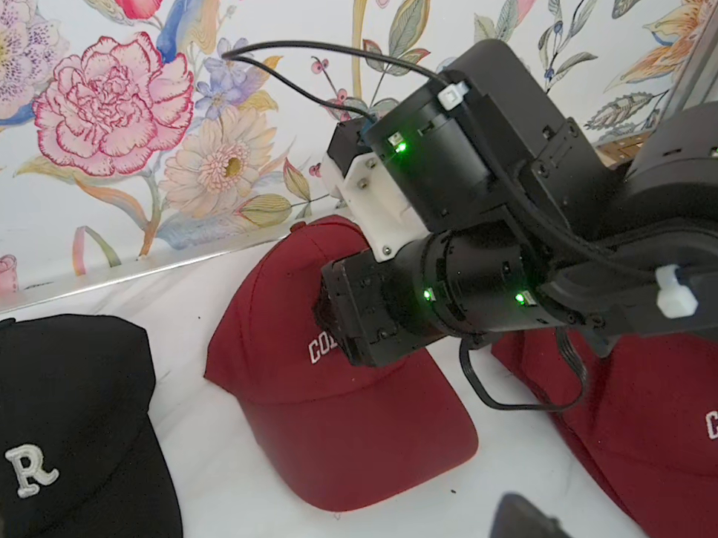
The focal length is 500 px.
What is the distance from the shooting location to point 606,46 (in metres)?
0.694

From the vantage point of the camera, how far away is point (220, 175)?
0.529 metres

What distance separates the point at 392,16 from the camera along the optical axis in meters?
0.525

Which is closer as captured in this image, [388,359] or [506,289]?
[506,289]

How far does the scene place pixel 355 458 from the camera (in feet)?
1.202

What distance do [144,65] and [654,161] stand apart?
0.396m

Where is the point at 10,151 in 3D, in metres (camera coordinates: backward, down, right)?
(-0.404, -0.103, -0.324)

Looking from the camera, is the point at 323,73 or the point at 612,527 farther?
the point at 323,73

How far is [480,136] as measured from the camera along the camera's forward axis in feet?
0.699

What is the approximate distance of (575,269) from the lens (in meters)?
0.212

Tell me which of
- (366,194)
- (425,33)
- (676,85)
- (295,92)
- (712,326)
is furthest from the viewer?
(676,85)

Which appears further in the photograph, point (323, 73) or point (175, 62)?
point (323, 73)

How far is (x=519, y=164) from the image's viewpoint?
0.216 m

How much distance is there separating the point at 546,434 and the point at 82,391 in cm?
35.0

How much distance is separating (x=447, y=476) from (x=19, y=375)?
1.026ft

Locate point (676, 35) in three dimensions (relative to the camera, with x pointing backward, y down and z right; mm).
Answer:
(-737, -285, 394)

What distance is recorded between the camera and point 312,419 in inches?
14.79

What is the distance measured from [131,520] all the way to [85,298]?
0.232 meters

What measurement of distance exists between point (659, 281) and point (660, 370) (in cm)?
23.2

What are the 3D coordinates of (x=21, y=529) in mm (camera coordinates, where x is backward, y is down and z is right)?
(-289, 157, -216)

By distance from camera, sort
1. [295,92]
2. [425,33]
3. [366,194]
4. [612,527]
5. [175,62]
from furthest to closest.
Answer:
[425,33] > [295,92] > [175,62] > [612,527] > [366,194]

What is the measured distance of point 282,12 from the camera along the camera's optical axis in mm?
464

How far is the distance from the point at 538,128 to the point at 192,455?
31.7 cm
